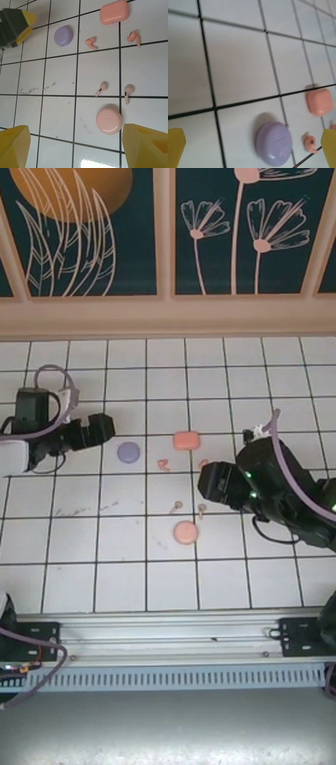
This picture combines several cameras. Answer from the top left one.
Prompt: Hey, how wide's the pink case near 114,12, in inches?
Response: Approx. 1.7 inches.

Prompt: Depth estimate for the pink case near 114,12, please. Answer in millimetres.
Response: Approx. 316 millimetres.

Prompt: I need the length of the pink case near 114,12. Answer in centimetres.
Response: Approx. 6.2 centimetres.

